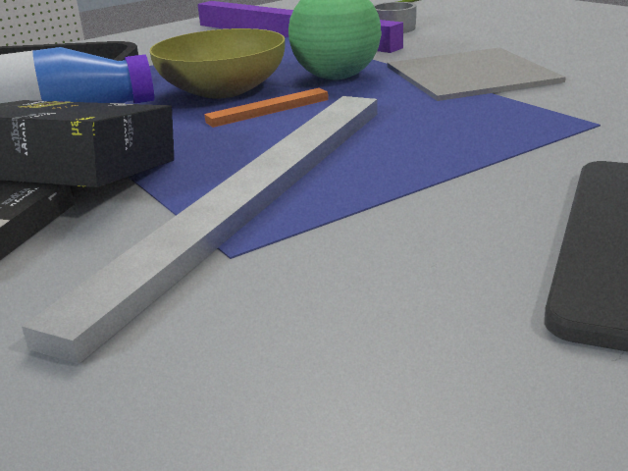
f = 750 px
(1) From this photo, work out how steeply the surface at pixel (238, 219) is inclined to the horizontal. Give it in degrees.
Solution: around 90 deg
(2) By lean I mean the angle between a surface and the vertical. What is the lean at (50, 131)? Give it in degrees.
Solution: around 12 deg
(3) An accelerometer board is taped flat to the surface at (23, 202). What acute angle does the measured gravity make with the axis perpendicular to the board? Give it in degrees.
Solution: around 0 deg
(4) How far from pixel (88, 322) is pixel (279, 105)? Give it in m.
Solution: around 0.26 metres
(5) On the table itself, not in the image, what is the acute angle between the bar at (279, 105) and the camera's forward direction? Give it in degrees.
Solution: around 62 deg
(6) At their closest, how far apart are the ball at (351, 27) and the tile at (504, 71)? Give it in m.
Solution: around 0.02 metres
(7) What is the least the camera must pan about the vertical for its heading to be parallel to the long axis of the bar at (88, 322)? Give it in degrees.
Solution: around 28 deg
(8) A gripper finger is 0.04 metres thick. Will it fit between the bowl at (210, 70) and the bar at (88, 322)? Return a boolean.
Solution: true
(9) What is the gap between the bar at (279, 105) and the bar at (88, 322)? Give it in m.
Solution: around 0.03 metres
